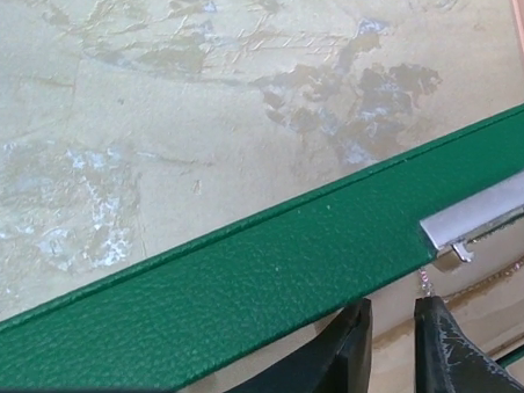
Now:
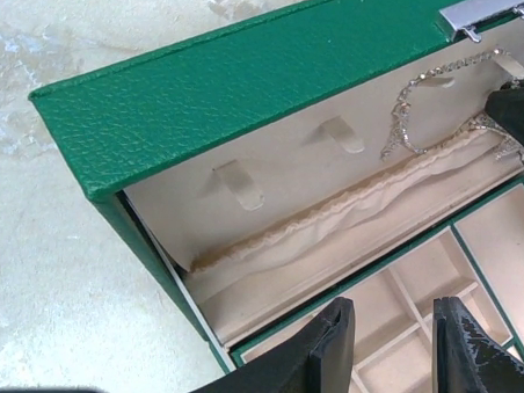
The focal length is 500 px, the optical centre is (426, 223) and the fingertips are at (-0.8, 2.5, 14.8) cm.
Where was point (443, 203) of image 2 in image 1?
[494, 343]
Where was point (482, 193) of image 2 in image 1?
out of view
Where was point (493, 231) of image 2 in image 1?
out of view
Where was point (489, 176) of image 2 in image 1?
out of view
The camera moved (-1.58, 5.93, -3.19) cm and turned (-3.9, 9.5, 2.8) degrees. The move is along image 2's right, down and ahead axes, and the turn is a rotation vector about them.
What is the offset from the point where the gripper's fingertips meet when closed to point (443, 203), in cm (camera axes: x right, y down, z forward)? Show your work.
Same point in image 1: (494, 343)
Lens distortion: small
With the camera's turn undone = (494, 343) rotated by (3.9, -9.5, -2.8) degrees = (415, 305)
Shift in y = 305 − 203 = 102 px
Pixels from centre = 305 − 223 = 82 px
Depth = (focal length × move down − pixels from centre × move ahead) ÷ shift = (500 × 5.93 − 82 × (-3.19)) ÷ 102 = (2965 − (-261.58)) ÷ 102 = 3226.58 ÷ 102 = 31.6 cm
Right of the camera = (x − centre x) × depth ÷ focal length = (443 − 426) × 31.6 ÷ 500 = 1.1 cm
Down from the camera = (y − centre y) × depth ÷ focal length = (203 − 223) × 31.6 ÷ 500 = -1.3 cm
Offset = (right, down, depth) − fingertips = (1.1, -1.3, 31.6) − (-0.8, 2.5, 14.8) = (1.9, -3.8, 16.8) cm
If I closed now, would that point be between the fingertips? no
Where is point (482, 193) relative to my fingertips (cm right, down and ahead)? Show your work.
Same point in image 1: out of view, so can't triangulate
Depth ≈ 32.3 cm
Right of the camera = (x − centre x) × depth ÷ focal length = (482 − 426) × 32.3 ÷ 500 = 3.6 cm
Down from the camera = (y − centre y) × depth ÷ focal length = (193 − 223) × 32.3 ÷ 500 = -1.9 cm
Offset = (right, down, depth) − fingertips = (3.6, -1.9, 32.3) − (-0.8, 2.5, 14.8) = (4.4, -4.4, 17.5) cm
If I closed now, would that point be between the fingertips? no
